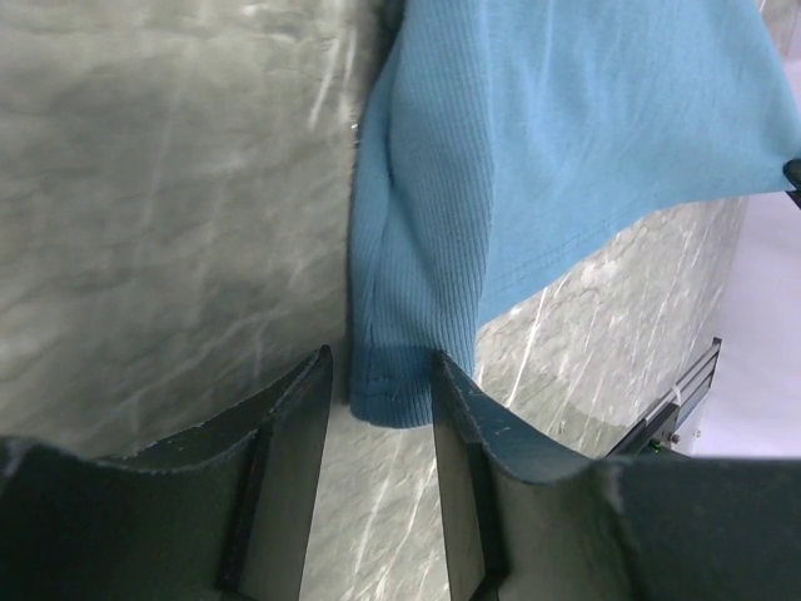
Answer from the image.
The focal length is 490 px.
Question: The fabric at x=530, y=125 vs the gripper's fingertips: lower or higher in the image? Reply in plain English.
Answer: The fabric at x=530, y=125 is higher in the image.

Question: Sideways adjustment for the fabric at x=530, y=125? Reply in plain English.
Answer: 5.2 cm right, approximately.

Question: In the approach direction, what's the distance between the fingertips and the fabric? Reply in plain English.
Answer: 8.2 cm more.

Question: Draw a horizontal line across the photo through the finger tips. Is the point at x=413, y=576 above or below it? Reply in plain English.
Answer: In the photo, the point at x=413, y=576 is below the finger tips.

